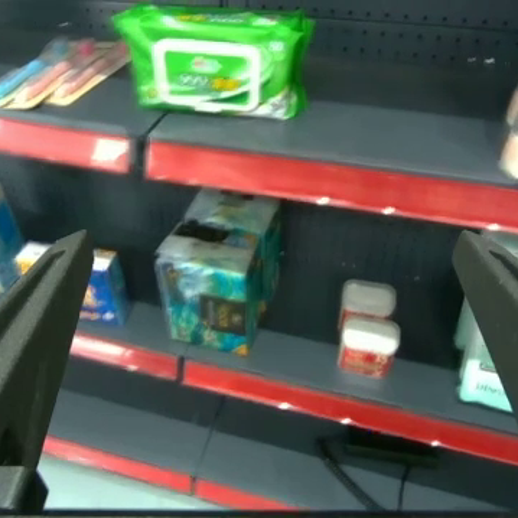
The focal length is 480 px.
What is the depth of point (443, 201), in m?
0.456
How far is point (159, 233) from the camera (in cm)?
96.2
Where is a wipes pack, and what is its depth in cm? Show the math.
Location: (211, 59)
Endpoints: (131, 57), (300, 66)
Size in the image = √((300 - 131)² + (66 - 57)²) = 169 px
Real size ≈ 18.5 cm
Distance from the camera = focal length × real size / size in the image = 480 × 18.5 / 169 = 52.5 cm
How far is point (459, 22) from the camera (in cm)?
61.6
